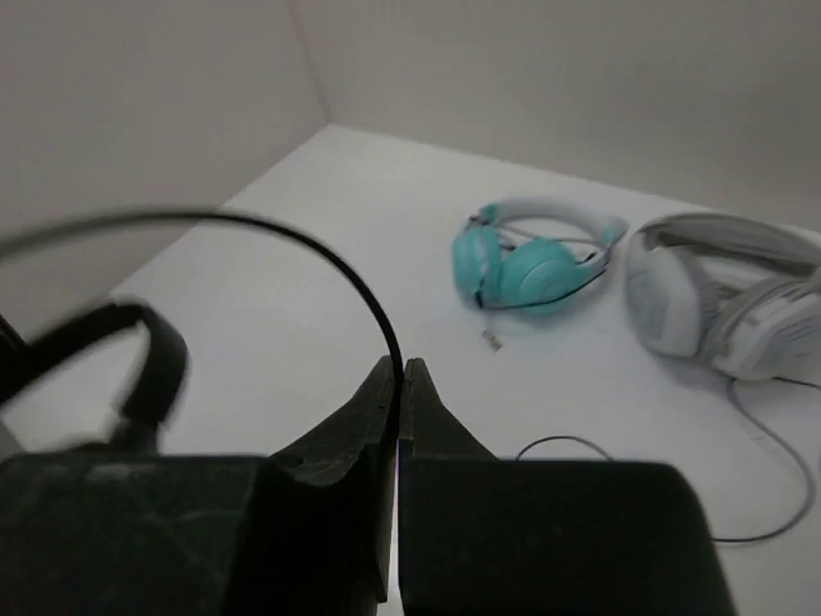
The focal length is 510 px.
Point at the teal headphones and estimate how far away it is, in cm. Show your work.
Location: (531, 276)
Edges: (451, 246), (605, 265)
Apparent size = sqrt((605 - 451)^2 + (265 - 246)^2) = 155 px
Real size: about 17.1 cm
Depth = focal length * real size / apparent size = 510 * 17.1 / 155 = 56.3 cm
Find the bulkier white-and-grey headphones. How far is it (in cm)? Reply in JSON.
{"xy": [722, 288], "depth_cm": 43.8}
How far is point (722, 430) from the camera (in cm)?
44.1
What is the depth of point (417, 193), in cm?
75.6
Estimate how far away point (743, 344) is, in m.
0.41
